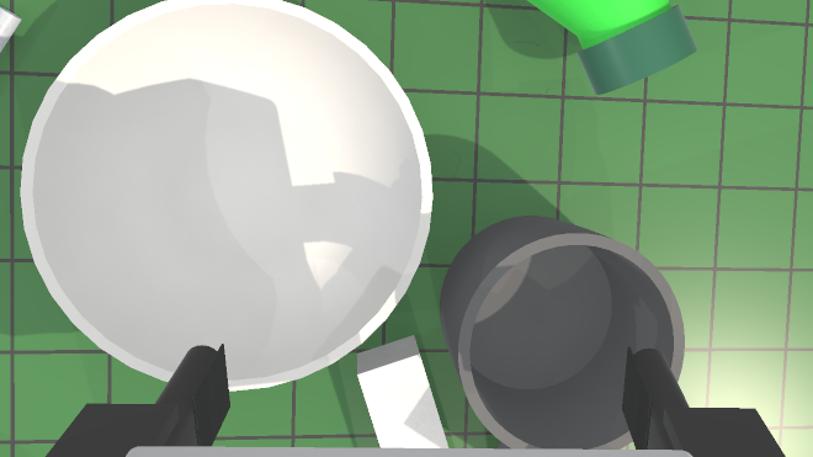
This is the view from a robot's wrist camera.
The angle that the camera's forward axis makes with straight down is 8 degrees.
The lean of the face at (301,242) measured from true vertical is 90 degrees.
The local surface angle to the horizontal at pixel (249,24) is 55 degrees.
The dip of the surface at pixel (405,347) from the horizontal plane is 90 degrees.
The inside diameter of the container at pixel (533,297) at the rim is 5.4 centimeters.
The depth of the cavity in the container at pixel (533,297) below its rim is 4.5 centimeters.
